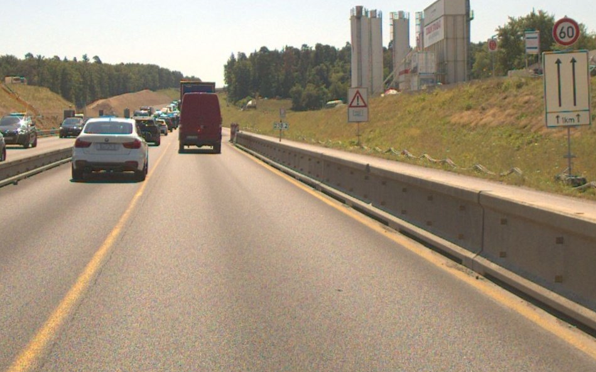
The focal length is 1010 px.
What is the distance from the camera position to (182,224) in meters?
14.9

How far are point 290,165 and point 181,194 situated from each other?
885cm

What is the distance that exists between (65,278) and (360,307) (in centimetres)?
295

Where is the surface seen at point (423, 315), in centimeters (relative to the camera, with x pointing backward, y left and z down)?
(-818, -99, 97)

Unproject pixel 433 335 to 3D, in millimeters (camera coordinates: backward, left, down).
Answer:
(-7482, -969, 1024)

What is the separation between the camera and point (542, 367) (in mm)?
6584

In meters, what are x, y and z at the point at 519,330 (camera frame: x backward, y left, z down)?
(-7.78, -1.64, 1.02)

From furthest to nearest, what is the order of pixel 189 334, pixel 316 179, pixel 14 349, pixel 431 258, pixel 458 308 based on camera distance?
pixel 316 179 → pixel 431 258 → pixel 458 308 → pixel 189 334 → pixel 14 349

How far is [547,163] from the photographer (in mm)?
33799

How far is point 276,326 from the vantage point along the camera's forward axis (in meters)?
7.63

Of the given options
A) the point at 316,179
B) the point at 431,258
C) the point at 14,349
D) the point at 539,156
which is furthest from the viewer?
the point at 539,156

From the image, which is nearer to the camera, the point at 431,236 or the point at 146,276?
the point at 146,276

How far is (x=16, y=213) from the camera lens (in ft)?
52.4

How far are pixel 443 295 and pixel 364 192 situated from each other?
8799mm

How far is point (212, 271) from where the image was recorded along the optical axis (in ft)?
33.8

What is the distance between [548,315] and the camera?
8388mm

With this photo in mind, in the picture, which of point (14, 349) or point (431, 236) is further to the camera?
point (431, 236)

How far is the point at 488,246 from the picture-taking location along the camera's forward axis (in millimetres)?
10712

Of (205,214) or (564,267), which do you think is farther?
(205,214)

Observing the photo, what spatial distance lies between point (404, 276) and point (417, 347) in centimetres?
316

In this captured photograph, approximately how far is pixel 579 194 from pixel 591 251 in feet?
54.4

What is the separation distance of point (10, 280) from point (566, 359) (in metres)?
5.22

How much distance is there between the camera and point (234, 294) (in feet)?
29.4
